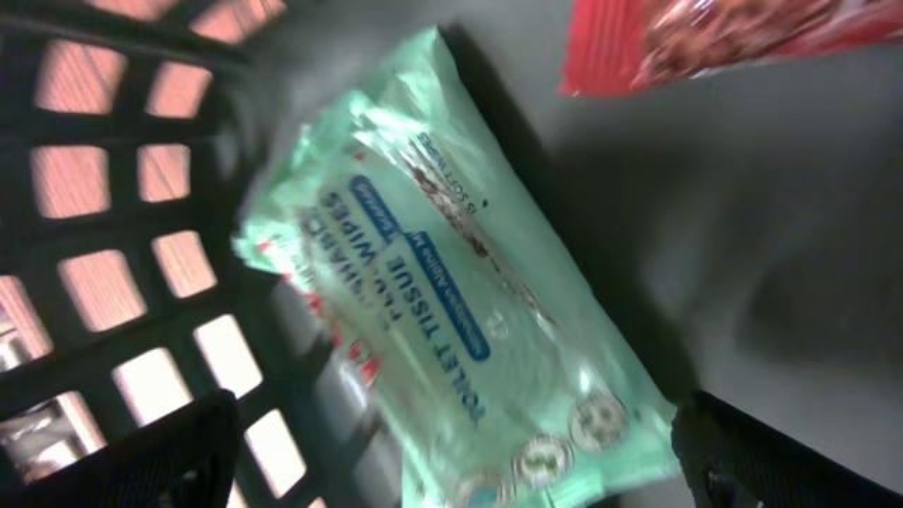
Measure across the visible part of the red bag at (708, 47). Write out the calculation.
True span ≈ 5.1 cm
Opposite edges: (569, 47), (854, 47)
Span in pixels = 854 - 569 = 285 px
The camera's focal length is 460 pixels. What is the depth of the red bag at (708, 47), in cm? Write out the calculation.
Distance = focal length * true span / span in pixels = 460 * 5.1 / 285 = 8.2 cm
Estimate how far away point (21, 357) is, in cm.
10.4
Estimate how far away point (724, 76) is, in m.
0.10
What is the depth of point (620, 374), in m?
0.11
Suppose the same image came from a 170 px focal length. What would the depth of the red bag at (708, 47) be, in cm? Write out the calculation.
Distance = focal length * true span / span in pixels = 170 * 5.1 / 285 = 3.0 cm
